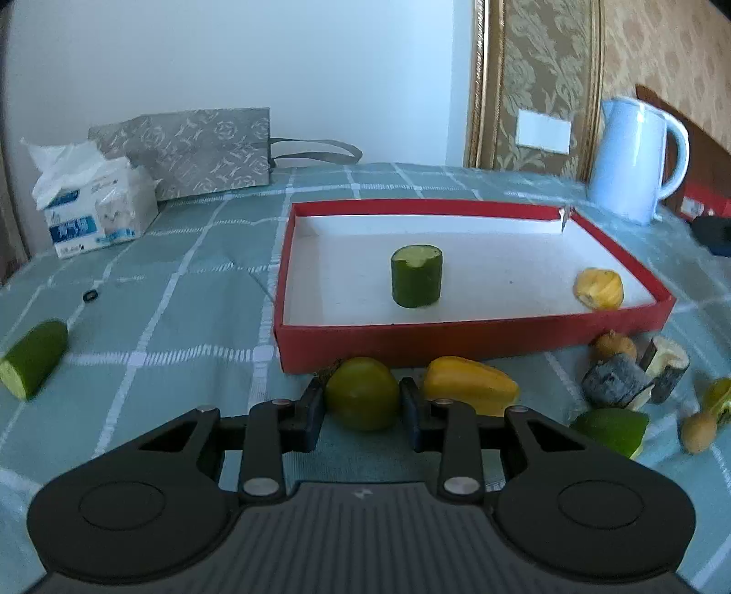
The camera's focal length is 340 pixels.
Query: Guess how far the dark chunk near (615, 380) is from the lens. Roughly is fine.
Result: Somewhere near 14 centimeters.
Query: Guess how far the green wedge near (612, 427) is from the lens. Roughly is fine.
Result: Somewhere near 12 centimeters.
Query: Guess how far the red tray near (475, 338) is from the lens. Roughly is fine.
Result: Somewhere near 18 centimeters.
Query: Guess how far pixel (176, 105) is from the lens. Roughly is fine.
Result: Somewhere near 59 centimeters.
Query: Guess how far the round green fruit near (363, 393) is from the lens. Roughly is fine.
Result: Somewhere near 13 centimeters.
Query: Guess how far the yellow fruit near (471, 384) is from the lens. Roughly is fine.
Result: Somewhere near 15 centimeters.
